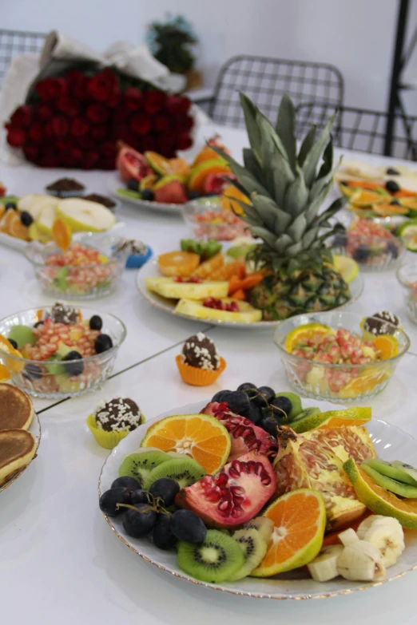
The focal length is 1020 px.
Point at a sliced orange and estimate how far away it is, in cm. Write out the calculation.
Location: (192, 439)
Edge pixels: (148, 429), (229, 448)
Apparent span = sqrt((229 - 148)**2 + (448 - 429)**2) = 83 px
Actual span ~ 7.4 cm
Distance from the camera = focal length * actual span / apparent span = 1020 * 7.4 / 83 = 90.9 cm
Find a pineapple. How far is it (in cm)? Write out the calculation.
Location: (289, 213)
Edge pixels: (283, 96), (302, 312)
Apparent span = sqrt((302 - 283)**2 + (312 - 96)**2) = 217 px
Actual span ~ 24.4 cm
Distance from the camera = focal length * actual span / apparent span = 1020 * 24.4 / 217 = 114.7 cm
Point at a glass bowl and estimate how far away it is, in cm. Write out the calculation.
Location: (336, 373)
Edge pixels: (280, 351), (392, 373)
Apparent span = sqrt((392 - 280)**2 + (373 - 351)**2) = 114 px
Actual span ~ 11.7 cm
Distance from the camera = focal length * actual span / apparent span = 1020 * 11.7 / 114 = 104.7 cm
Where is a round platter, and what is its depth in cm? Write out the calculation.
Location: (233, 324)
Edge pixels: (139, 292), (351, 303)
Apparent span = sqrt((351 - 139)**2 + (303 - 292)**2) = 212 px
Actual span ~ 26.1 cm
Distance from the camera = focal length * actual span / apparent span = 1020 * 26.1 / 212 = 125.6 cm
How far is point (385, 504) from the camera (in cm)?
83.3
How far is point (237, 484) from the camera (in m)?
0.845
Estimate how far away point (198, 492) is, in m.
0.834
